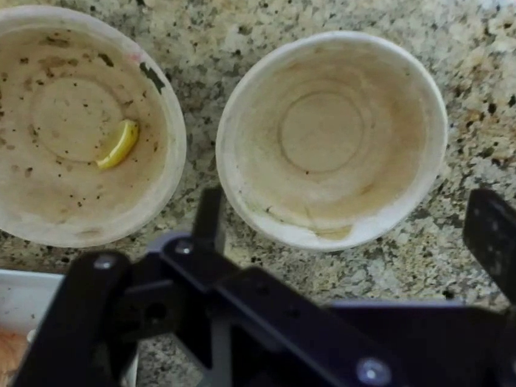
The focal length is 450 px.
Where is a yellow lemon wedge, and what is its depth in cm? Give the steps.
Location: (120, 146)
Endpoints: (105, 169), (136, 121)
Apparent size = √((136 - 105)² + (169 - 121)²) = 57 px
Real size ≈ 5.4 cm
Distance = focal length · real size / apparent size = 450 · 5.4 / 57 = 42.6 cm
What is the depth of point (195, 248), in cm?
11.6
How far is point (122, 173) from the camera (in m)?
0.436
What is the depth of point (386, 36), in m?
0.423
